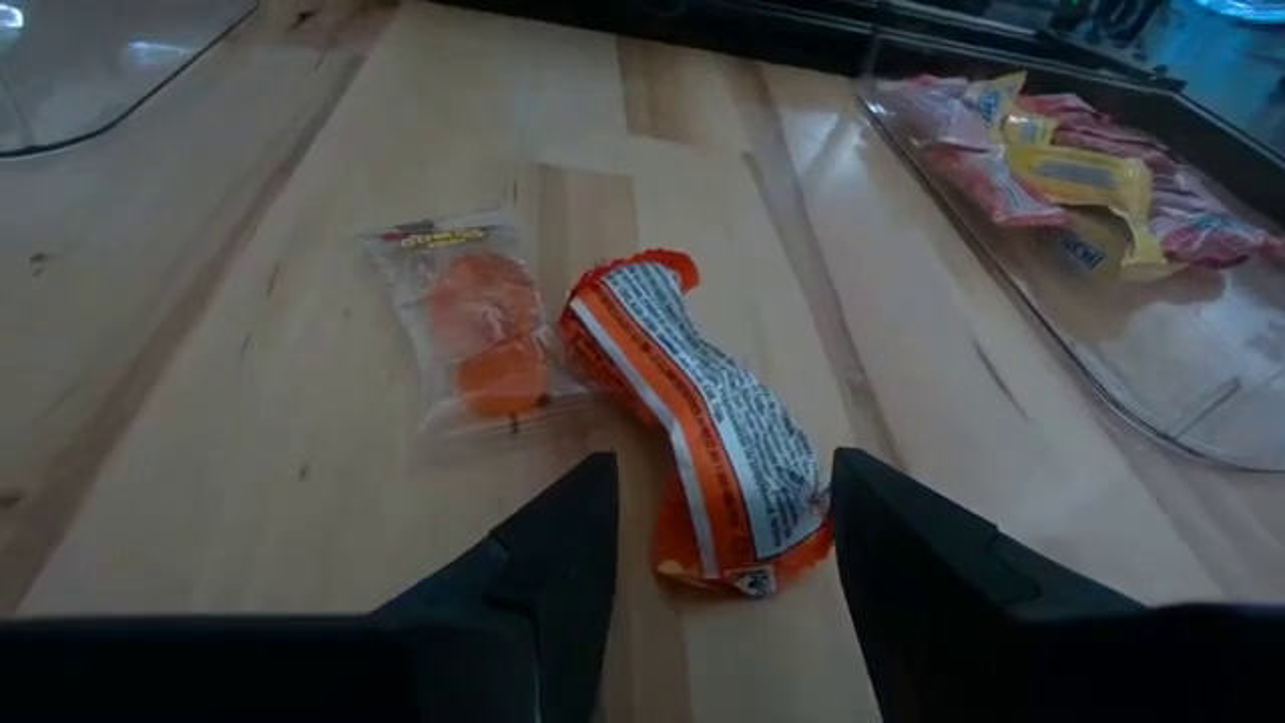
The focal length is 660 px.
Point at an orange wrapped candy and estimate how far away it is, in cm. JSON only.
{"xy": [691, 434], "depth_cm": 10.7}
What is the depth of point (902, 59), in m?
0.316
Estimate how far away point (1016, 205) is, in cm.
21.0
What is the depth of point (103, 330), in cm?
12.3
